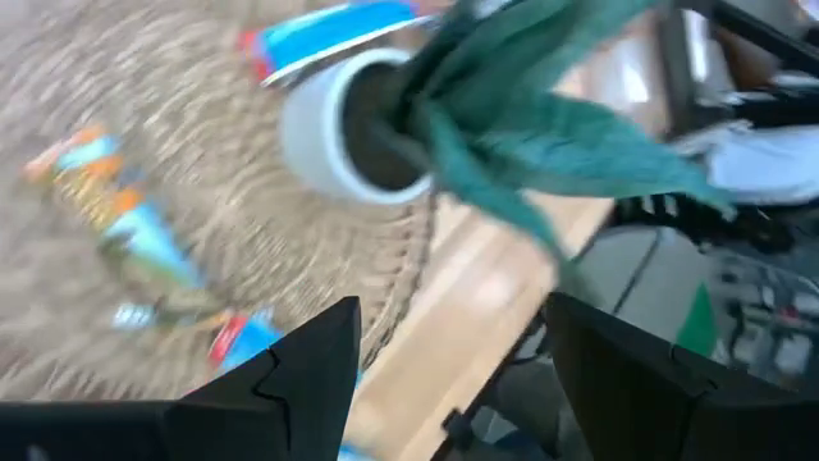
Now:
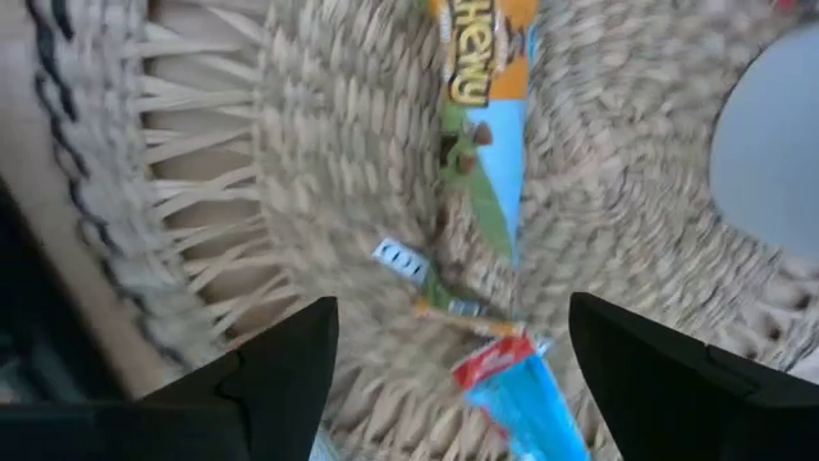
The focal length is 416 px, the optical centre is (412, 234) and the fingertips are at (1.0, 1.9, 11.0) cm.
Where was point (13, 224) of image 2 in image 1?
out of view
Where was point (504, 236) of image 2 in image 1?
[177, 273]
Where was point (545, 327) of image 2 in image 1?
[261, 302]
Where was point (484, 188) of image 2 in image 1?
[146, 258]
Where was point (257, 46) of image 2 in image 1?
out of view
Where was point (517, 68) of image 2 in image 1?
[127, 192]
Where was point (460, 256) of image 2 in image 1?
[159, 296]
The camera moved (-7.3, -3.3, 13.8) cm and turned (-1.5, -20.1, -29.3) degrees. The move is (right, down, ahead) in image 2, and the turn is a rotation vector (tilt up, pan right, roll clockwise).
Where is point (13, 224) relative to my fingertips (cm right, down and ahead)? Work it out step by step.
In image 1: out of view, so can't triangulate
Depth by eye: about 13.2 cm
Right of the camera: about -12.9 cm
Down from the camera: about -0.3 cm
Offset = (right, down, depth) - fingertips = (-12.9, -0.3, 13.2) - (1.0, 1.9, 11.0) = (-13.9, -2.2, 2.2) cm
Between the fingers? no
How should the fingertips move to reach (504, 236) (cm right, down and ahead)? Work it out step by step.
In image 1: (177, 273)
Lens distortion: small
With the camera's turn undone = (177, 273) rotated by (1.5, 20.1, 29.3) degrees = (350, 187)
Disparity in x = 350 - 504 = -154 px
Pixels from centre = 350 - 412 = -62 px
Depth = (focal length * move right - pixels from centre * move ahead) / disparity = (416 * (-7.3) - (-62) * 13.8) / (-154) = (-3036.8 - (-855.6)) / (-154) = -2181.2 / (-154) = 14.2 cm
Right of the camera = (x - centre x) * depth / focal length = (504 - 412) * 14.2 / 416 = 3.1 cm
Down from the camera = (y - centre y) * depth / focal length = (236 - 234) * 14.2 / 416 = 0.1 cm
Offset = (right, down, depth) - fingertips = (3.1, 0.1, 14.2) - (1.0, 1.9, 11.0) = (2.1, -1.8, 3.2) cm
Between the fingers? no
